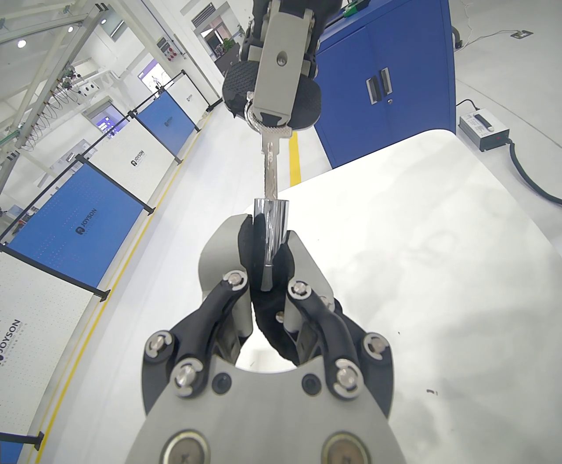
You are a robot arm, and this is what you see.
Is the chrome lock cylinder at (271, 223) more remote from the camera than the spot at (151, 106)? no
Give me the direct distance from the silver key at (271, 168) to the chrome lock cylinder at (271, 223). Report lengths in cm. About 3.4 centimetres.
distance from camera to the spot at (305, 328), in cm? Depth: 8.1 centimetres.
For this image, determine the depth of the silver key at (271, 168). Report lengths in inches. Approximately 4.7 inches.
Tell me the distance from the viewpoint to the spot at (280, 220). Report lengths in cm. 10.9 centimetres, roughly.
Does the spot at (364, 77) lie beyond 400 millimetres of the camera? yes
